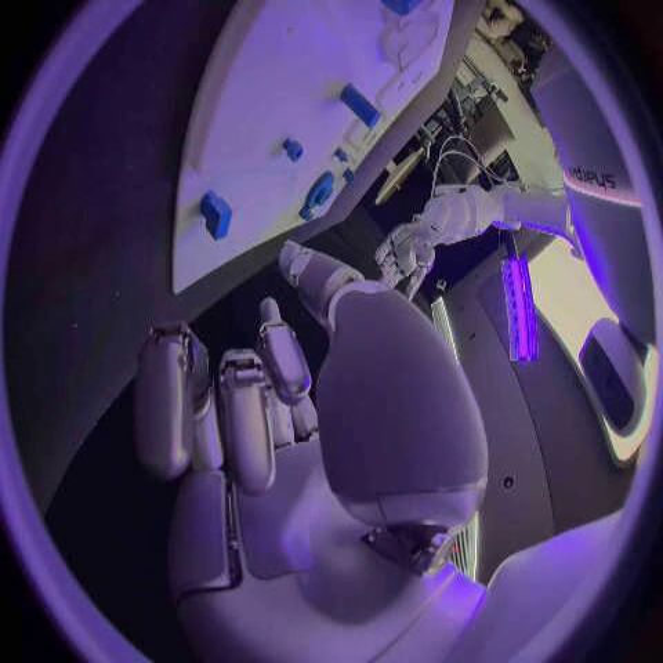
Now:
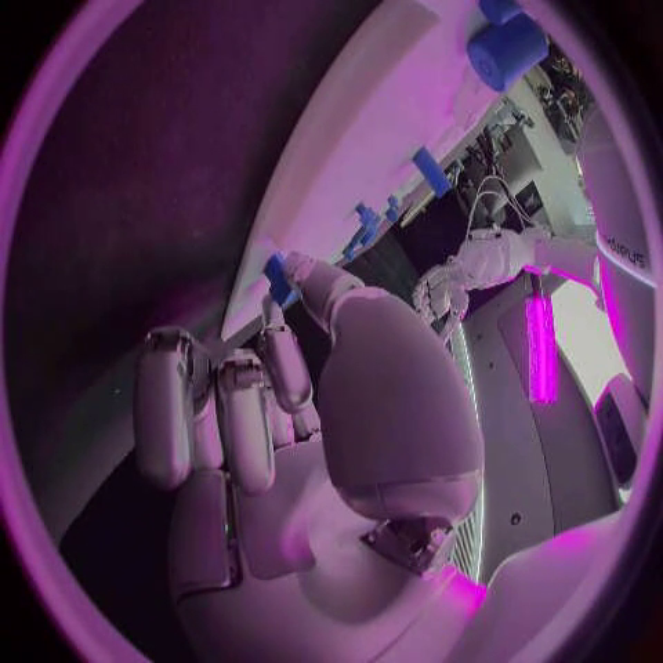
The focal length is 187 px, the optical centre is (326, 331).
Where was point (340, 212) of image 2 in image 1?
[265, 146]
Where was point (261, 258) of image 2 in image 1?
[194, 197]
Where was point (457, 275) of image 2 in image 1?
[422, 231]
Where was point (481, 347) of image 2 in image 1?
[462, 318]
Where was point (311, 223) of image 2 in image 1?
[229, 152]
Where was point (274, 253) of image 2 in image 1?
[206, 192]
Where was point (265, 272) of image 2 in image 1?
[202, 213]
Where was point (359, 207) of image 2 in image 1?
[286, 143]
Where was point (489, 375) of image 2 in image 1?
[472, 344]
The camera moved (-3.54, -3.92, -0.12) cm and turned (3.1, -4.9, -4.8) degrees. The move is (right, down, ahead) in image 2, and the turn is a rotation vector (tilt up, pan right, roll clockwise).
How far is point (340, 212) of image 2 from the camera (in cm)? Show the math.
Same point in image 1: (265, 146)
Lens distortion: too large to triangulate
Depth by eye ≈ 11.4 cm
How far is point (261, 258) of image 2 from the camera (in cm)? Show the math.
Same point in image 1: (194, 197)
Lens distortion: too large to triangulate
Depth by eye ≈ 11.1 cm
